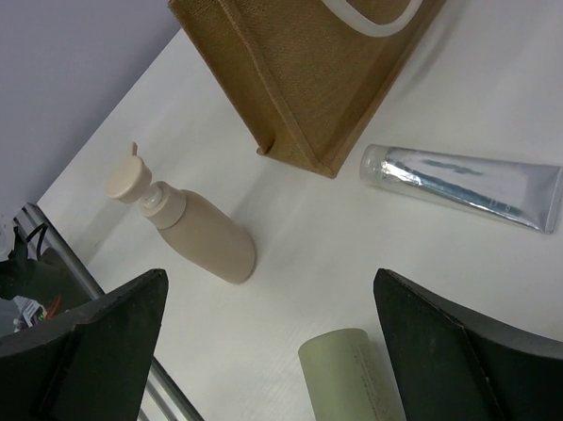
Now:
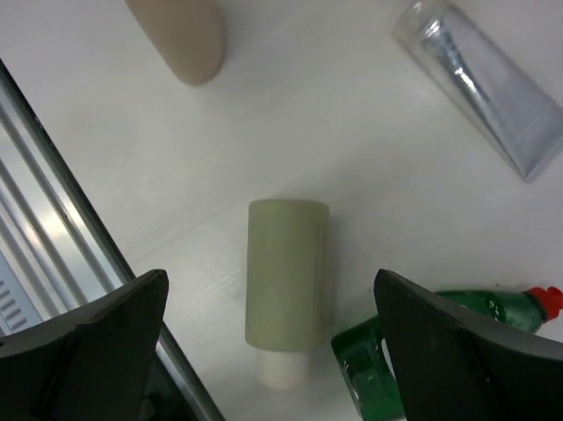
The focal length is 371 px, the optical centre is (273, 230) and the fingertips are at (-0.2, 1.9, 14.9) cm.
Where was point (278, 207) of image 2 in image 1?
[316, 343]
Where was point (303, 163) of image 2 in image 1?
[339, 304]
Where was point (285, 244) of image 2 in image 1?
[331, 373]
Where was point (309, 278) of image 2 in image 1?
[364, 399]
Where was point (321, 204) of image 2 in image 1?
[352, 329]
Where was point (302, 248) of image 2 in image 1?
[347, 372]
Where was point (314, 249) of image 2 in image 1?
[358, 370]
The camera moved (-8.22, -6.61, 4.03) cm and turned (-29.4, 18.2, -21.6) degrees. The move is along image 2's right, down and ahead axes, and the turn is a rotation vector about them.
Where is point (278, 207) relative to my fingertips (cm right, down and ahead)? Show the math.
Same point in image 1: (316, 343)
Lens distortion: small
With the camera's turn undone = (316, 343) rotated by (29.4, -18.2, 21.6) degrees = (189, 136)
Parallax in x = 189 - 278 = -89 px
Pixels from centre = 189 - 273 = -84 px
Depth = (focal length * move right - pixels from centre * move ahead) / parallax = (371 * (-8.22) - (-84) * 4.03) / (-89) = (-3049.62 - (-338.52)) / (-89) = -2711.1 / (-89) = 30.5 cm
Right of the camera = (x - centre x) * depth / focal length = (278 - 273) * 30.5 / 371 = 0.4 cm
Down from the camera = (y - centre y) * depth / focal length = (207 - 230) * 30.5 / 371 = -1.9 cm
From the fingertips = (right, down, depth) - fingertips = (0.4, -1.9, 30.5) - (-0.2, 1.9, 14.9) = (0.6, -3.8, 15.6) cm
If I closed now, would that point be between the fingertips? no
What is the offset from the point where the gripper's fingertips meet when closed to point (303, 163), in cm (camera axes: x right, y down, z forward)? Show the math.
Same point in image 1: (339, 304)
Lens distortion: small
With the camera's turn undone = (339, 304) rotated by (29.4, -18.2, 21.6) degrees = (225, 108)
Parallax in x = 225 - 303 = -78 px
Pixels from centre = 225 - 273 = -48 px
Depth = (focal length * move right - pixels from centre * move ahead) / parallax = (371 * (-8.22) - (-48) * 4.03) / (-78) = (-3049.62 - (-193.44)) / (-78) = -2856.18 / (-78) = 36.6 cm
Right of the camera = (x - centre x) * depth / focal length = (303 - 273) * 36.6 / 371 = 3.0 cm
Down from the camera = (y - centre y) * depth / focal length = (163 - 230) * 36.6 / 371 = -6.6 cm
From the fingertips = (right, down, depth) - fingertips = (3.0, -6.6, 36.6) - (-0.2, 1.9, 14.9) = (3.2, -8.5, 21.7) cm
If I closed now, would that point be between the fingertips? no
